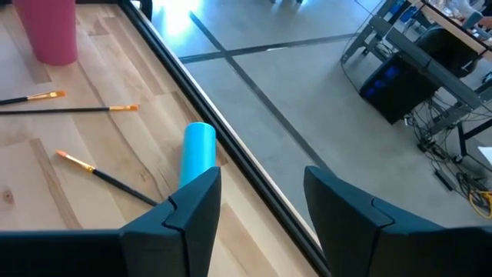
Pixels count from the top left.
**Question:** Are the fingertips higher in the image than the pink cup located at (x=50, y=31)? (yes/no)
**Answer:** No.

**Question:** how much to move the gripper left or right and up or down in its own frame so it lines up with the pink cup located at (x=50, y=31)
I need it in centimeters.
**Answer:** In the gripper's own frame, pointing the fingers straight at the pink cup located at (x=50, y=31) calls for a shift of 29.4 centimeters left and 7.1 centimeters up.

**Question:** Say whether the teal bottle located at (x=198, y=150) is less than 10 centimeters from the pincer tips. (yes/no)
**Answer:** no

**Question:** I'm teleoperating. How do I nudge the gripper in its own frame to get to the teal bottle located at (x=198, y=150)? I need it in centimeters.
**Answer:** Using the gripper's own axes, the move from the fingertips to the teal bottle located at (x=198, y=150) is 7.7 centimeters left, 8.8 centimeters down and 23.0 centimeters forward.

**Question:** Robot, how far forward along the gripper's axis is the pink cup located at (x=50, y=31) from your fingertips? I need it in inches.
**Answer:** For the fingertips to be even with the pink cup located at (x=50, y=31), the arm must advance 11.6 inches.

